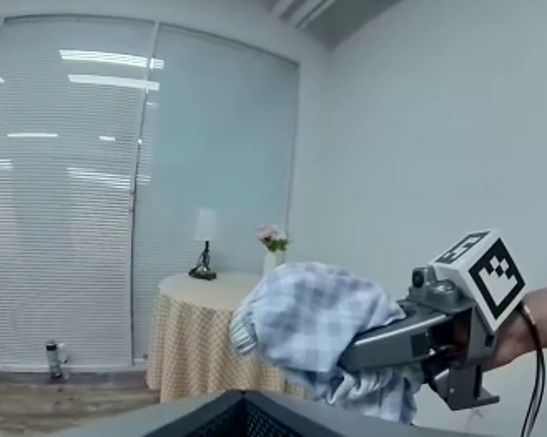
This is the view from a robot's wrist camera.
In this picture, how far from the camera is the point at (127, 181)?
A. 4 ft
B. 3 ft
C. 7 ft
A. 4 ft

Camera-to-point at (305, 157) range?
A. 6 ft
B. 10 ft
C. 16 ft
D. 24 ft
A. 6 ft

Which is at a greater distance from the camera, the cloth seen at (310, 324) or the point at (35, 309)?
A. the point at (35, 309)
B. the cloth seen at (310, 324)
A. the point at (35, 309)

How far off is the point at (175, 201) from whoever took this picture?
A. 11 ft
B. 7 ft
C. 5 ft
C. 5 ft

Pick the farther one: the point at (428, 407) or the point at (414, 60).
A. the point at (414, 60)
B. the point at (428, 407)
A. the point at (414, 60)

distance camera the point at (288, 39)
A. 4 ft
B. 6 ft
B. 6 ft

